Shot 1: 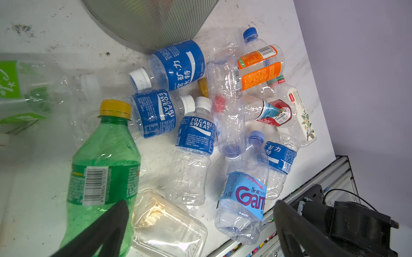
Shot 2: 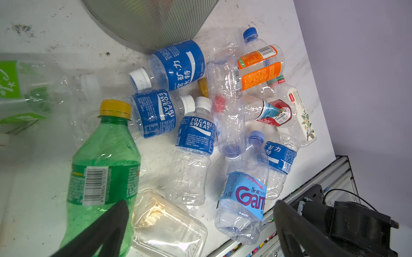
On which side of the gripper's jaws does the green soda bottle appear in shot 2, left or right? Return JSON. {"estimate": "left"}
